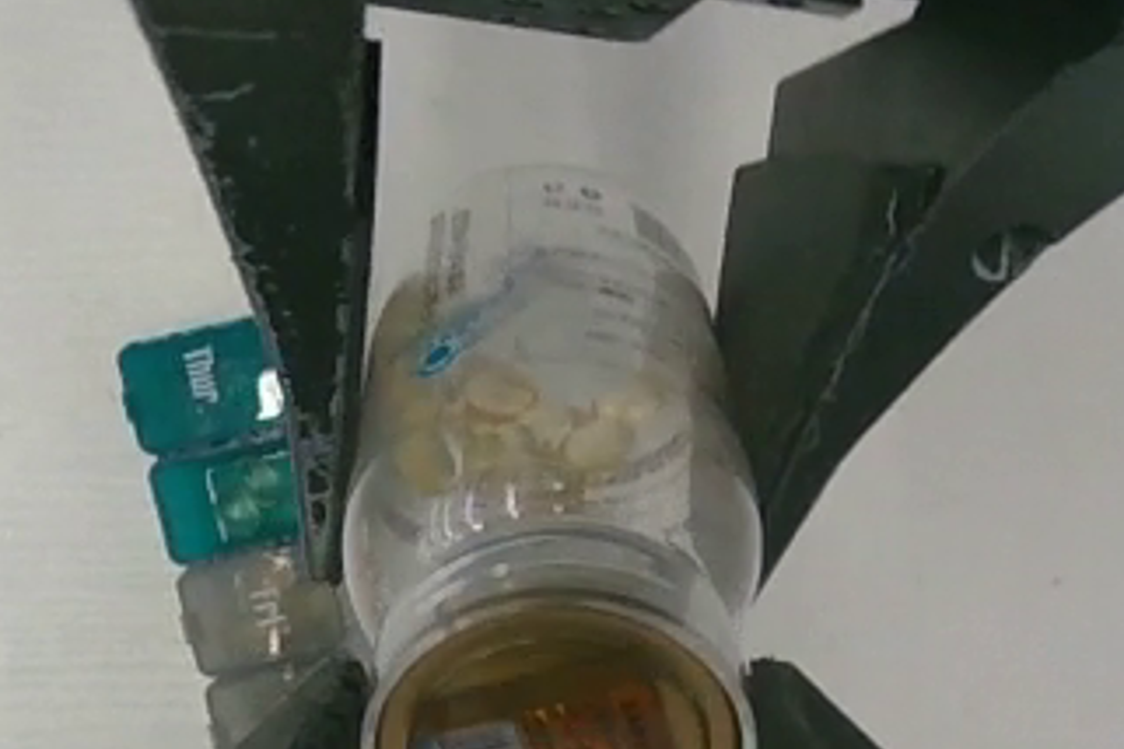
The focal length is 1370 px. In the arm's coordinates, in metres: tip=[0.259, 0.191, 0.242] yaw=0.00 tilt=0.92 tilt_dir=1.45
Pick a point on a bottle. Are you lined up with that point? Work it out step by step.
Bottle: at (551, 516)
Spot straight below the gripper: (562, 689)
Offset right in the image ~ -0.002 m
Offset up in the image ~ 0.019 m
Image right, in the arm's axes = (cos(yaw), sin(yaw)) = (cos(0.00), sin(0.00)) = (1.000, 0.000)
Image up, in the arm's axes = (-sin(yaw), cos(yaw)) = (0.000, 1.000)
Move = offset right * image right + offset up * image up = -0.002 * (1.000, 0.000) + 0.019 * (0.000, 1.000) = (-0.002, 0.019) m
Goal = tip + move = (0.259, 0.191) + (-0.002, 0.019) = (0.257, 0.210) m
Distance to move = sqrt((-0.002)**2 + 0.019**2) = 0.019 m
Lined up (within 0.02 m)? 0.019 < 0.02, so yes
